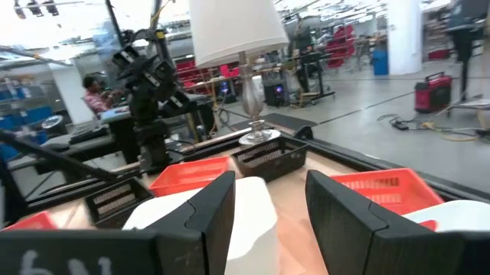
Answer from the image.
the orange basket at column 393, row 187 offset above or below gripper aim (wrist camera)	down 15 centimeters
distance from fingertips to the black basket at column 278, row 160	43 centimeters
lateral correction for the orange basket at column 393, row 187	right
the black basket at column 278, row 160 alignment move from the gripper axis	right 6 centimeters, then down 18 centimeters
